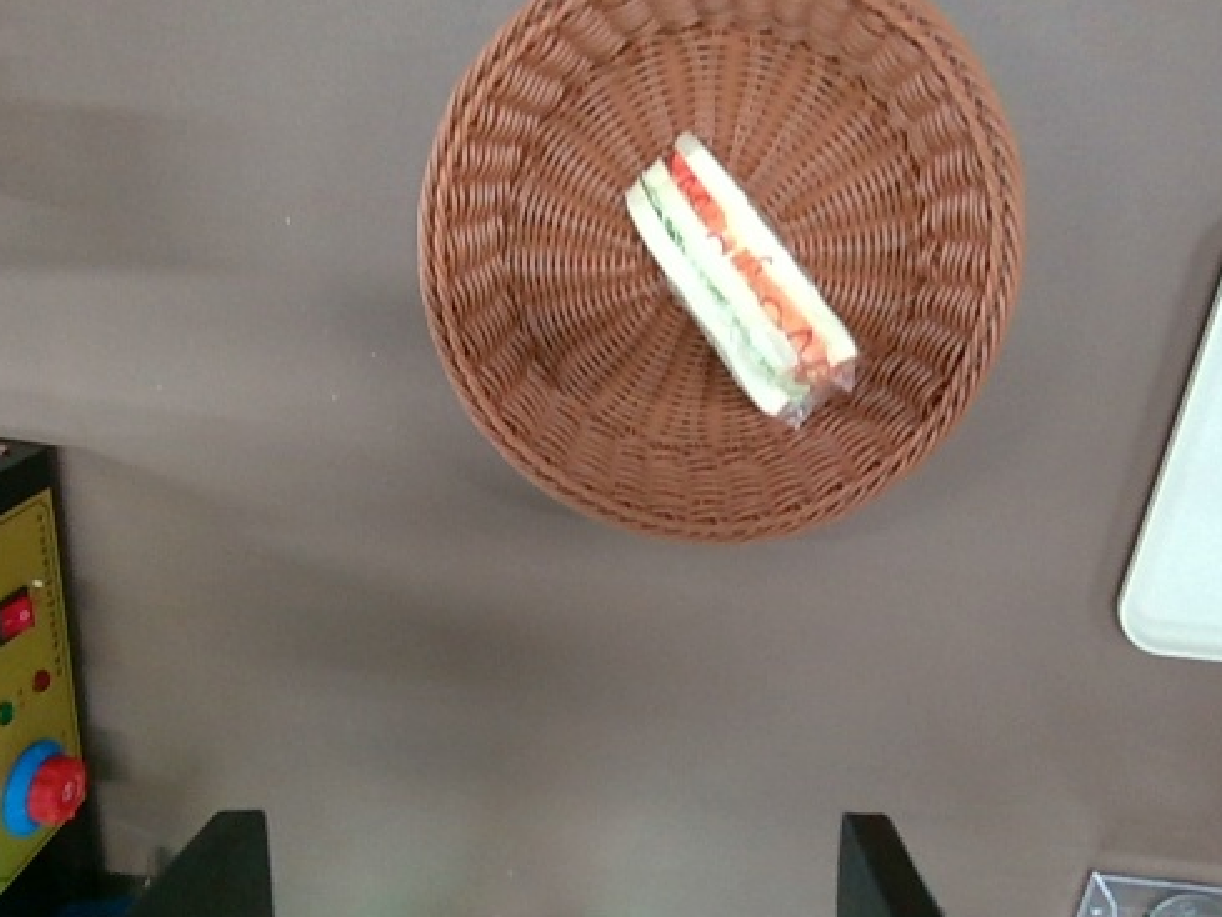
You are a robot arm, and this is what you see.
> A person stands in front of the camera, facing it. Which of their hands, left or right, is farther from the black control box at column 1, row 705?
Left
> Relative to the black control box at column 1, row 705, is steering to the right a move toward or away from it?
Away from
